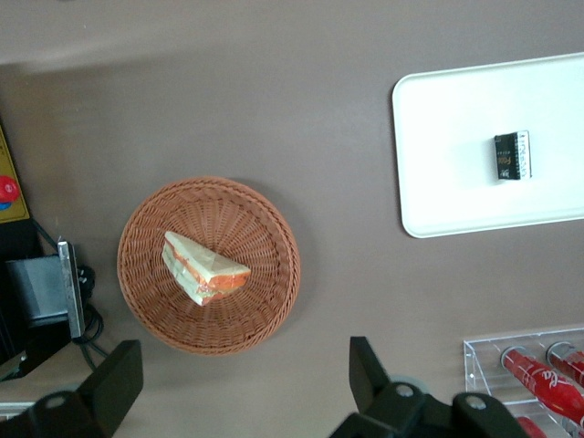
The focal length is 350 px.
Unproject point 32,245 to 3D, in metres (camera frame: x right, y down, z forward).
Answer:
(-0.441, 0.036, 0.590)

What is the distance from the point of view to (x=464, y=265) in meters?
0.614

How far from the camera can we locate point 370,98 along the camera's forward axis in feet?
1.872

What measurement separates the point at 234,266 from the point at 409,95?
392 mm

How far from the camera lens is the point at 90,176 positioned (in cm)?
59.3

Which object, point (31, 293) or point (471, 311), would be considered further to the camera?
point (471, 311)

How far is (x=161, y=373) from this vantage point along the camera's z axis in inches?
25.53

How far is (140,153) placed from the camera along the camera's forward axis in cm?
58.7

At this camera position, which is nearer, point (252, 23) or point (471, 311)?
point (252, 23)

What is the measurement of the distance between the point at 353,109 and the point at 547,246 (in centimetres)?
41.1

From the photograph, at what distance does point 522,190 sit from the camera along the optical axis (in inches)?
23.31

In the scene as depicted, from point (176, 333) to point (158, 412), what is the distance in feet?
0.642

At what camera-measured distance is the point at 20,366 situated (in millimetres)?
513

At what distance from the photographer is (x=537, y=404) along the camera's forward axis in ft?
2.154

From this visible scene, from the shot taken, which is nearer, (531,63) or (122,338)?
(531,63)

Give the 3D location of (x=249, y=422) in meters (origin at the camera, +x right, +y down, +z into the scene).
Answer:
(-0.085, 0.376, 0.664)

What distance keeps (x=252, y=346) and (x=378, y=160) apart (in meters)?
0.371

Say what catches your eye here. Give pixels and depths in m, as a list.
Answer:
- cream tray (456, 182): 0.590 m
- small black packet (512, 154): 0.541 m
- round reddish-brown basket (265, 310): 0.597 m
- sandwich (203, 267): 0.497 m
- red button (7, 190): 0.528 m
